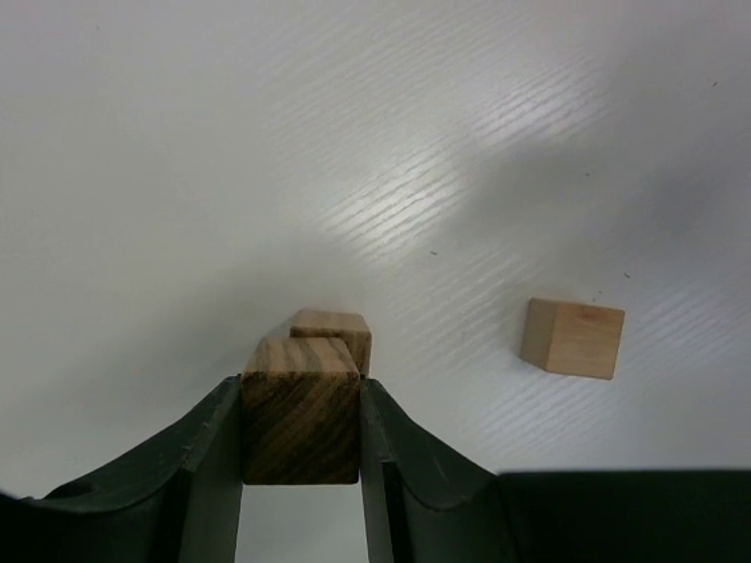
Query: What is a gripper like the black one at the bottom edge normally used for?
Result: It is used for grasping, holding and moving objects.
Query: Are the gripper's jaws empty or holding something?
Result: Holding something
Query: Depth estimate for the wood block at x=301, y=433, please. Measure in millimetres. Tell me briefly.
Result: Roughly 133 mm.
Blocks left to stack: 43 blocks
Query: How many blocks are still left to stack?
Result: There are 43 blocks left to stack.
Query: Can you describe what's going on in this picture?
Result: A dark gripper is holding a wooden block with visible grain above a pale, slightly shiny surface. Another wooden block sits partly hidden behind the held one, and a lighter block rests by itself off to the right.
